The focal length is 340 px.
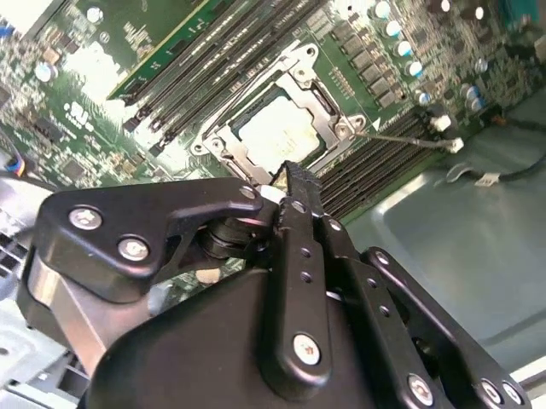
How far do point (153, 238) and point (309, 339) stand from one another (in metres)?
0.039

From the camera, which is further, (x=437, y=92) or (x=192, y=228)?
(x=437, y=92)

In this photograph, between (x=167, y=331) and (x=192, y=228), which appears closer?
(x=167, y=331)

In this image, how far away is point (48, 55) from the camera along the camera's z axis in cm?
19.4

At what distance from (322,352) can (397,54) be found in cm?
19.9

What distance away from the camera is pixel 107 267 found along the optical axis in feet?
0.208

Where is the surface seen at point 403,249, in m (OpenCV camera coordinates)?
(0.085, 0.030, 0.215)

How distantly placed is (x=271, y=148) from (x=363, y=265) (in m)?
0.137

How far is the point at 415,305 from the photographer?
0.334 ft

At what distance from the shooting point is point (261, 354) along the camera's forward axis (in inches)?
2.51

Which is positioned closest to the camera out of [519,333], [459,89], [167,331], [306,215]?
[167,331]

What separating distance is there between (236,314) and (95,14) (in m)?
0.194

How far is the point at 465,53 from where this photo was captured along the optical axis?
0.212 m

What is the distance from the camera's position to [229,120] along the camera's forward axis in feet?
0.709

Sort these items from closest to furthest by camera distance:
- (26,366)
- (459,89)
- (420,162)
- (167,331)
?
(167,331)
(26,366)
(459,89)
(420,162)

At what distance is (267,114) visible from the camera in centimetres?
21.2

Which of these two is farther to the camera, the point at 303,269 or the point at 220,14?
the point at 220,14

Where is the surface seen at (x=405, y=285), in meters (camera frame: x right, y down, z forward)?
(0.043, 0.026, 0.108)

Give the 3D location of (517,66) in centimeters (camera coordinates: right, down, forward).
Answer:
(16.0, -8.9, 21.8)

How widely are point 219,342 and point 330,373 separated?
0.021m

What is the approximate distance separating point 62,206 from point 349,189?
0.678 ft

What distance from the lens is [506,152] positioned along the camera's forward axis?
0.691 feet

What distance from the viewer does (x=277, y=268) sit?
8.4 centimetres
